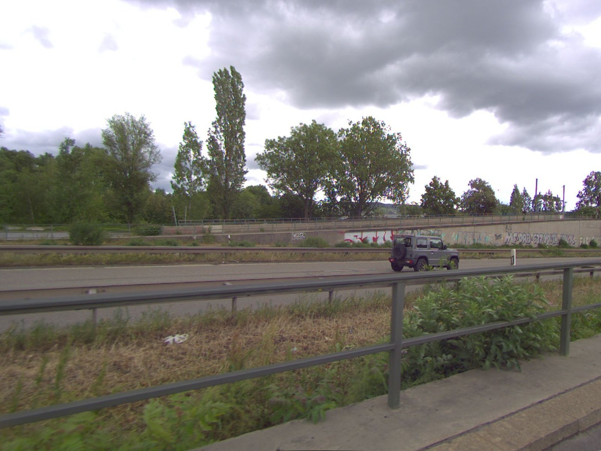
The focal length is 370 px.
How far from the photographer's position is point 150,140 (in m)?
42.9

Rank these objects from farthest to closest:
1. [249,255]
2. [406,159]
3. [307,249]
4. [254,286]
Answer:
[406,159] → [307,249] → [249,255] → [254,286]

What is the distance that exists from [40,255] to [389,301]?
13.8 m

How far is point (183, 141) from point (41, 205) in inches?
684

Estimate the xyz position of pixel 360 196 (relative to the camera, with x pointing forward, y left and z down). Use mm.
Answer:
(54355, -8954, -4135)

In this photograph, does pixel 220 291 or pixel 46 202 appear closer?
pixel 220 291

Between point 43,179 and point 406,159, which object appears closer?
point 43,179

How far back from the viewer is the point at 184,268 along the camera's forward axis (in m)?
14.7

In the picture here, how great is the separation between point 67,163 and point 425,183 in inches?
2108

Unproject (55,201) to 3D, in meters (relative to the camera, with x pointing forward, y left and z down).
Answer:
(39.48, 25.08, -2.36)

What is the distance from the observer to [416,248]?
16.1 m

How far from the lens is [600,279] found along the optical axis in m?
13.3

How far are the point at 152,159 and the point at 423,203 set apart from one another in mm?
45227

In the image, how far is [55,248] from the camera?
15218mm

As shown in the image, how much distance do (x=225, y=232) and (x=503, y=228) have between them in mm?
45978

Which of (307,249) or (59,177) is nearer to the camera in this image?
(307,249)

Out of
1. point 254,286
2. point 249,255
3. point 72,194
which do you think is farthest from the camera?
point 72,194

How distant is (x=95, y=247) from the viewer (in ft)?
52.3

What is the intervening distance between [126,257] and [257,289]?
11430mm

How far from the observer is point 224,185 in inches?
1866

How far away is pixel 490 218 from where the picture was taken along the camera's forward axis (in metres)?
55.3

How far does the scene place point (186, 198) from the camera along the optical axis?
1969 inches

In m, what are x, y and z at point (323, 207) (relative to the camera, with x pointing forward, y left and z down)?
(62.23, -4.02, -2.93)
